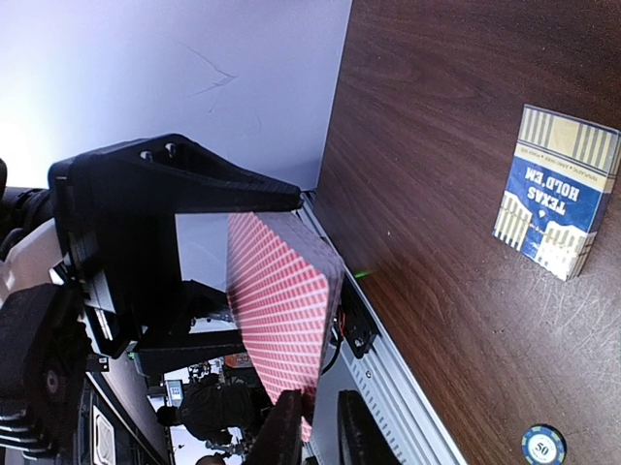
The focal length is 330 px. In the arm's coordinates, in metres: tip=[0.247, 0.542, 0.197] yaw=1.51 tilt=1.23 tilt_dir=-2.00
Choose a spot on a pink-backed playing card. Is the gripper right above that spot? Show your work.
Pink-backed playing card: pixel (285, 273)
Spot straight below the gripper: (320, 406)
Offset right in the image: about -0.011 m
Offset up in the image: about 0.041 m
Image right, in the arm's axes = (cos(yaw), sin(yaw)) = (cos(1.51), sin(1.51)) = (0.061, 0.998)
Image up, in the arm's axes = (-sin(yaw), cos(yaw)) = (-0.998, 0.061)
Move = offset right * image right + offset up * image up = -0.011 * (0.061, 0.998) + 0.041 * (-0.998, 0.061) = (-0.042, -0.008) m
Goal = tip + move = (0.247, 0.542) + (-0.042, -0.008) = (0.205, 0.534) m
Distance to move = sqrt((-0.042)^2 + (-0.008)^2) = 0.043 m
Lined up (within 0.02 m)? 0.043 >= 0.02, so no
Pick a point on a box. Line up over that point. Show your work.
Box: pixel (566, 157)
Spot straight below the gripper: (320, 406)
Offset right in the image: about -0.007 m (measured parallel to the ground, though from here the point appears right of the landing spot)
Offset up in the image: about 0.089 m
Image right, in the arm's axes = (cos(yaw), sin(yaw)) = (cos(1.51), sin(1.51)) = (0.061, 0.998)
Image up, in the arm's axes = (-sin(yaw), cos(yaw)) = (-0.998, 0.061)
Move = offset right * image right + offset up * image up = -0.007 * (0.061, 0.998) + 0.089 * (-0.998, 0.061) = (-0.089, -0.002) m
Goal = tip + move = (0.247, 0.542) + (-0.089, -0.002) = (0.158, 0.540) m
Distance to move = sqrt((-0.089)^2 + (-0.002)^2) = 0.089 m
Lined up before moving (within 0.02 m)? 0.089 >= 0.02, so no
